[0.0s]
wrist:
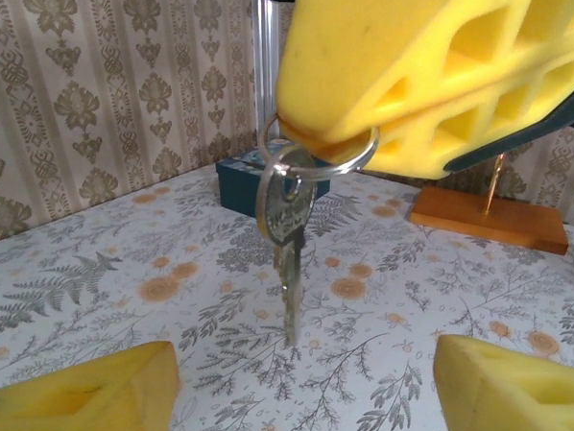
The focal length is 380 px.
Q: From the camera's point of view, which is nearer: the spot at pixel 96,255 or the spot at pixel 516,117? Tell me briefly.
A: The spot at pixel 516,117, it seems.
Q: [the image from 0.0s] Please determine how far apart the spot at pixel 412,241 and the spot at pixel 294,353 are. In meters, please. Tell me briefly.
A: 0.267 meters or so.
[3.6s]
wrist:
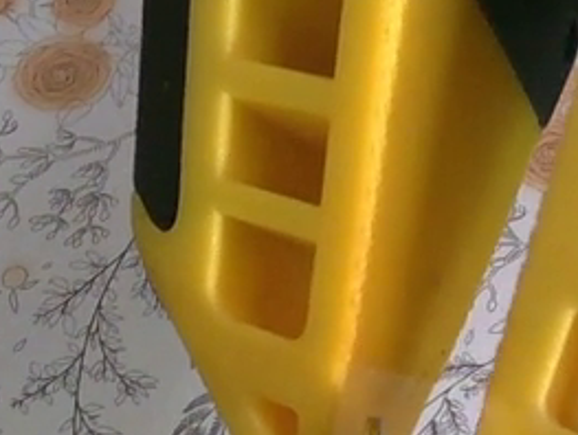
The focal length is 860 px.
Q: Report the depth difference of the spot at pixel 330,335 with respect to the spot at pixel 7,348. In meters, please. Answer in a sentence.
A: I'd say -0.224 meters.
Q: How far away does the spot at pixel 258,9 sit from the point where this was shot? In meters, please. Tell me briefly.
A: Approximately 0.081 meters.
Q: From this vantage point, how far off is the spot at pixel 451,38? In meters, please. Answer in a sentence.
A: I'd say 0.083 meters.
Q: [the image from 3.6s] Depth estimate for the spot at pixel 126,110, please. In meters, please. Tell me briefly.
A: Somewhere near 0.360 meters.
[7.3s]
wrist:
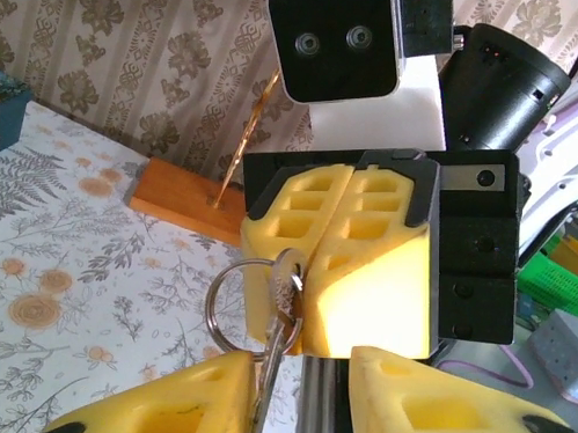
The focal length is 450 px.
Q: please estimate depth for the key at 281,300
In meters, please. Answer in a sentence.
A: I'd say 0.095 meters.
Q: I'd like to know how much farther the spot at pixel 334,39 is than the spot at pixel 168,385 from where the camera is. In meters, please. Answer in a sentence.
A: The spot at pixel 334,39 sits 0.073 meters further back.
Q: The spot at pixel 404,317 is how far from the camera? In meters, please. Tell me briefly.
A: Depth: 0.108 meters.
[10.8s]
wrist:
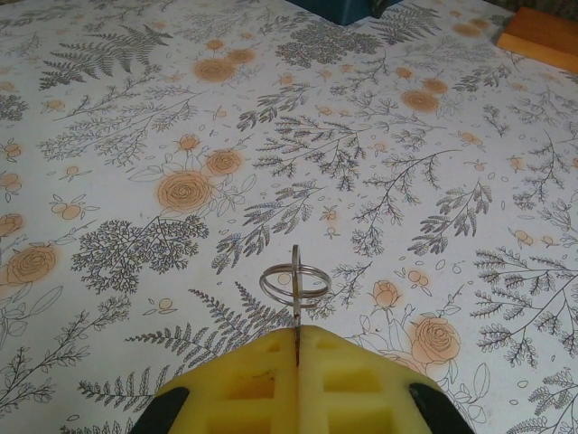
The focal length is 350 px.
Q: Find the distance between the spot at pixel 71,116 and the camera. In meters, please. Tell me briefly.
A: About 0.308 meters.
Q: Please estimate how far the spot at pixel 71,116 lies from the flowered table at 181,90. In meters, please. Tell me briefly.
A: Roughly 0.100 meters in a straight line.
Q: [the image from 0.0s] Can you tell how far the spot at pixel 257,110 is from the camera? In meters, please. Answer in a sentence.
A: That's 0.909 meters.
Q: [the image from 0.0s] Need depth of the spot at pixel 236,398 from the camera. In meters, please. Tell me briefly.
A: Roughly 0.308 meters.
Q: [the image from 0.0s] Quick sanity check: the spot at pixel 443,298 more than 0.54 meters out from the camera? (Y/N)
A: N
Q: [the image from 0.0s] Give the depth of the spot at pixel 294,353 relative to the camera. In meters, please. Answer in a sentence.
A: Its depth is about 0.350 meters.
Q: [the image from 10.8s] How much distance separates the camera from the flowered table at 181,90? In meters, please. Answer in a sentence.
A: It's about 0.344 meters away.
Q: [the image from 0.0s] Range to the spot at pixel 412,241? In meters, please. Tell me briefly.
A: 0.531 meters or so.
